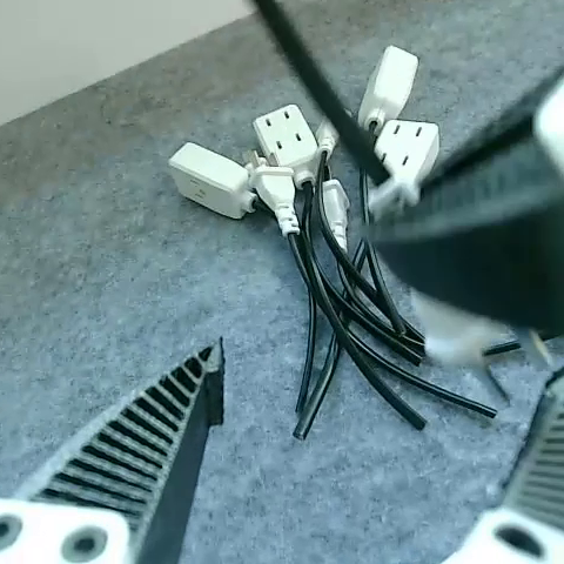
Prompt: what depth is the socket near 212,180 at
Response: 29.5 centimeters, roughly.

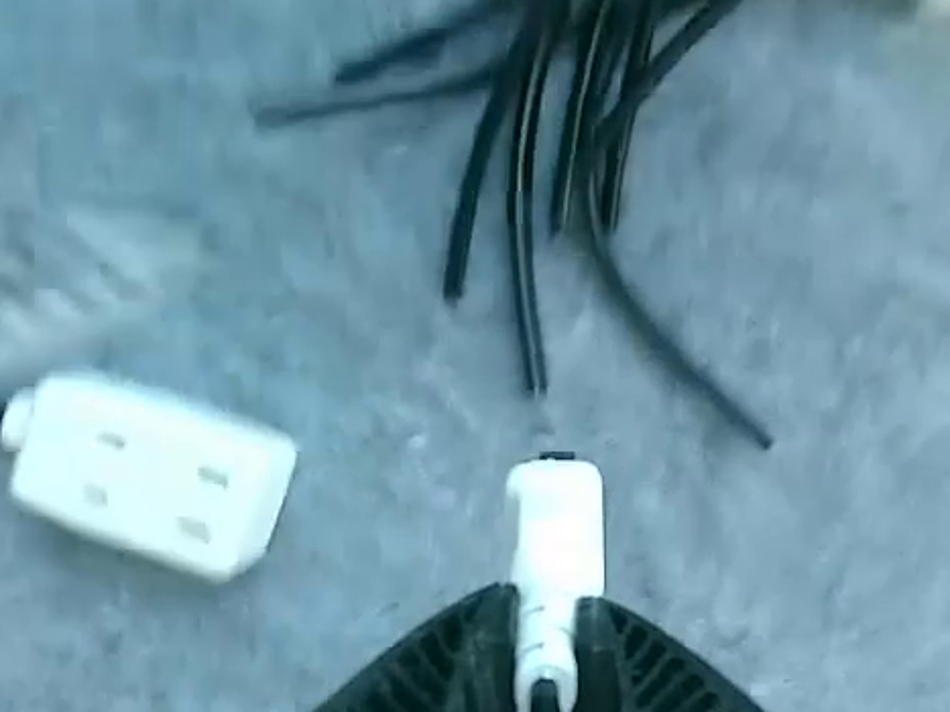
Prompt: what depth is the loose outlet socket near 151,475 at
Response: 18.4 centimeters, roughly.

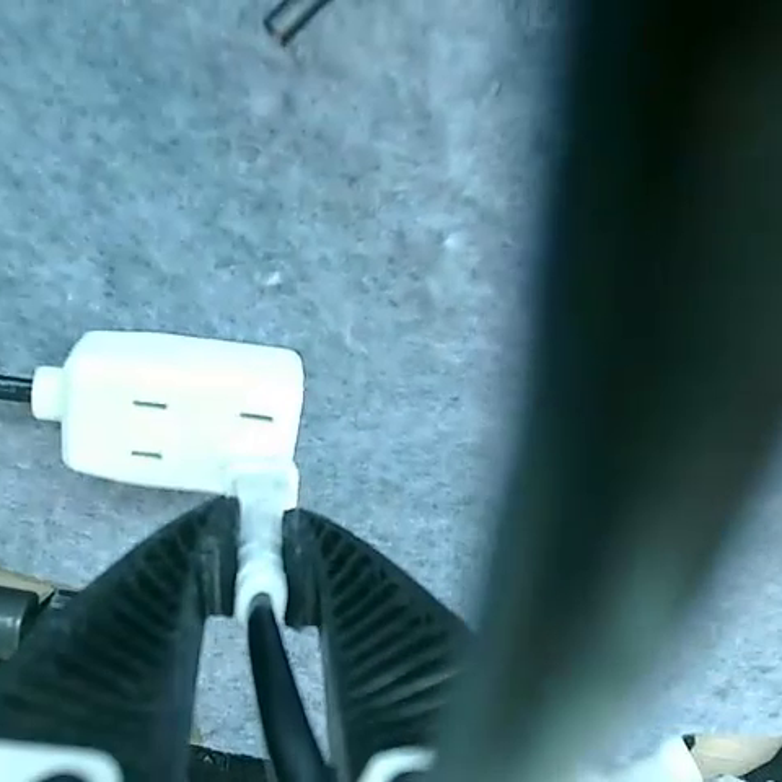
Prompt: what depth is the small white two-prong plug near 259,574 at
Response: 11.8 centimeters, roughly.

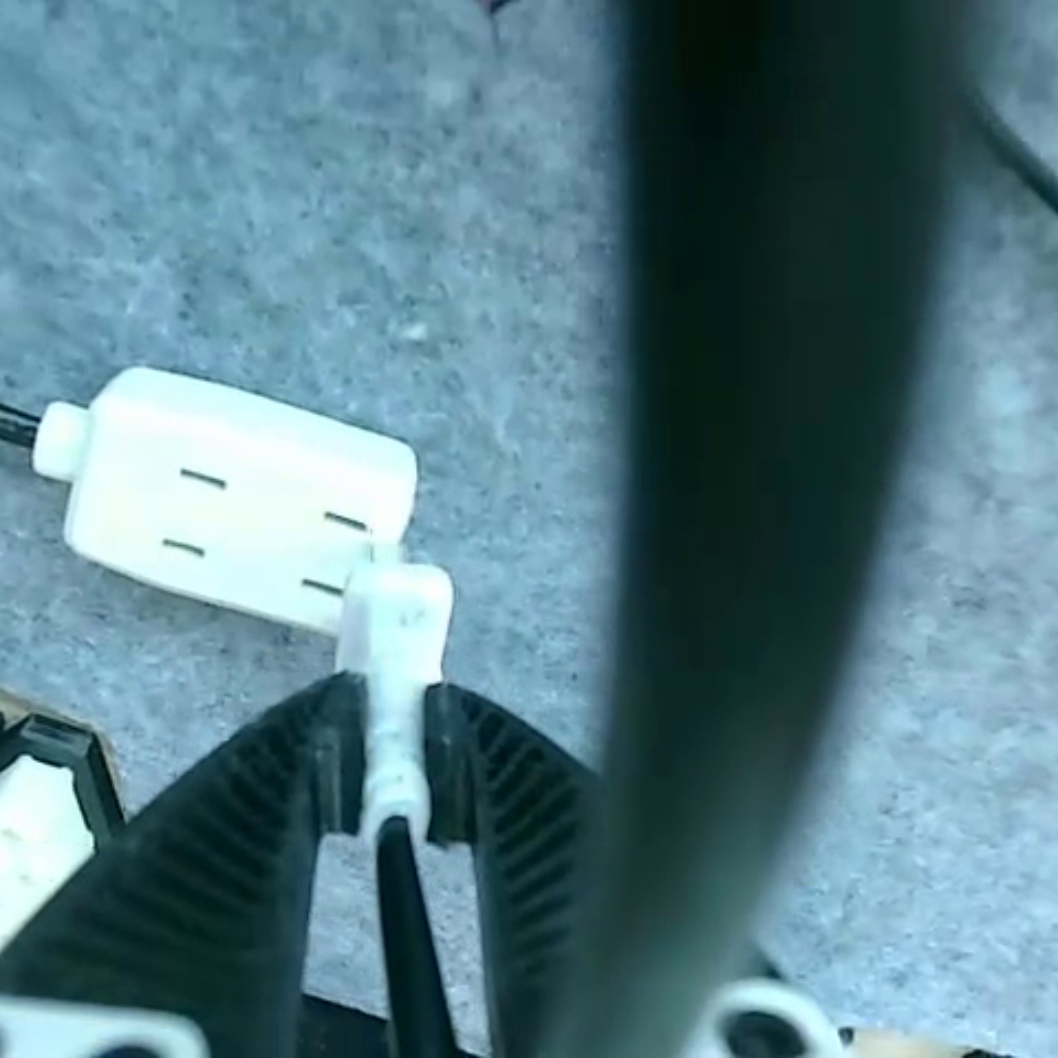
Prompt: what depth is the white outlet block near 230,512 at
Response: 14.9 centimeters, roughly.

